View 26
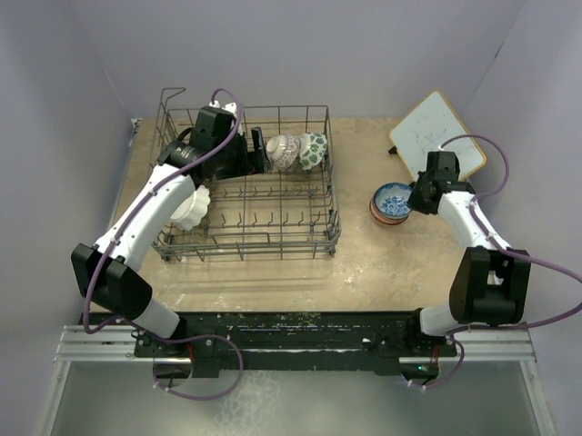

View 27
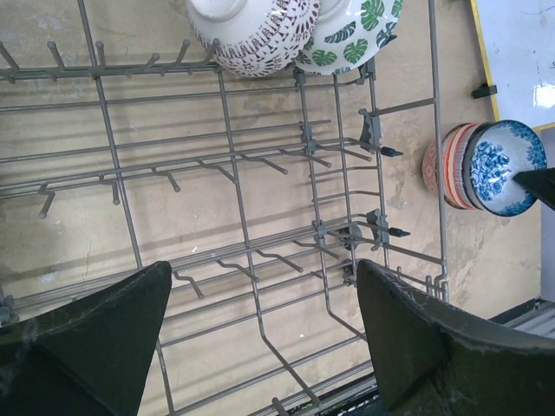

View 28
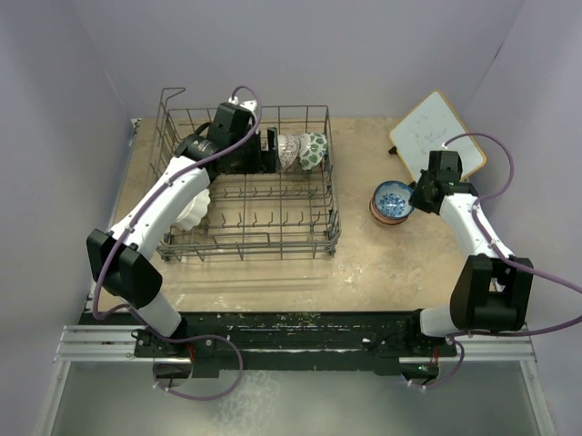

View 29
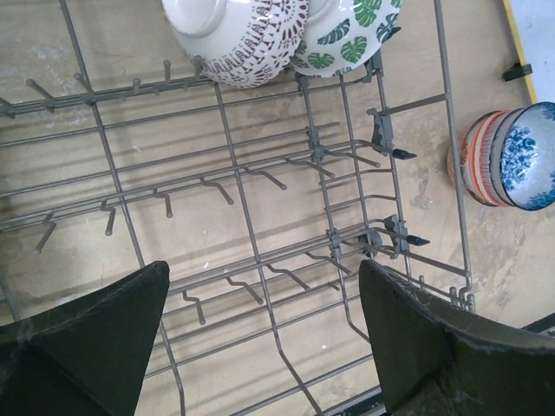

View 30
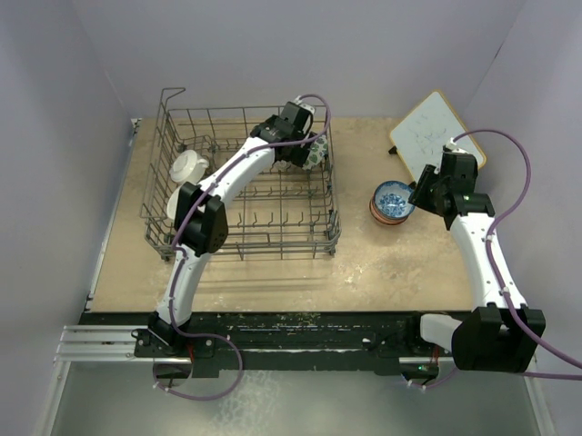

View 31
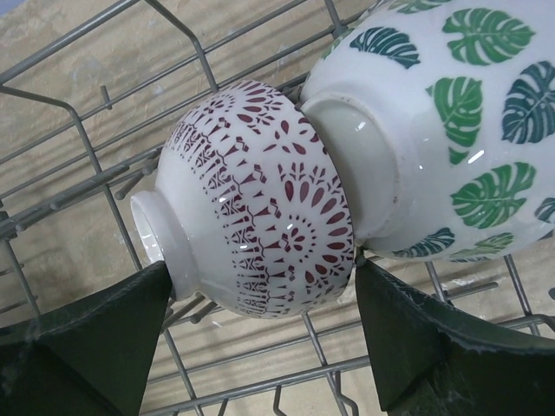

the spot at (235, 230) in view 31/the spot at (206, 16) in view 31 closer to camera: the spot at (235, 230) in view 31
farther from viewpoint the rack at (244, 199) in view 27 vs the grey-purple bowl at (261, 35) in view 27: the rack
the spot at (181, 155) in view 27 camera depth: 35.8 cm
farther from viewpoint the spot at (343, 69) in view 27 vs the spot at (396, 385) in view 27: the spot at (343, 69) in view 27
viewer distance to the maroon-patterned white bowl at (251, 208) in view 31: 10.9 cm
